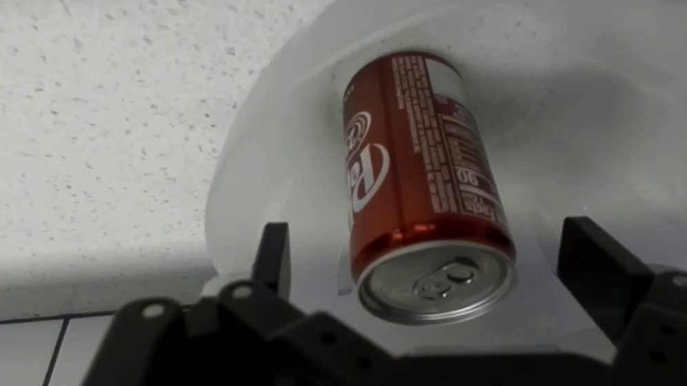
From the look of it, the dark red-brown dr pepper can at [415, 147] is 7 in from the camera.
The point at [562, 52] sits 9 in from the camera.
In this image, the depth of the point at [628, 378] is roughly 3 in.
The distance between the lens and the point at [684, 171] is 9 in.
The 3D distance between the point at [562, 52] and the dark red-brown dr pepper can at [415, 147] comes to 4 in.
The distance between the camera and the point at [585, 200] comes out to 11 in.
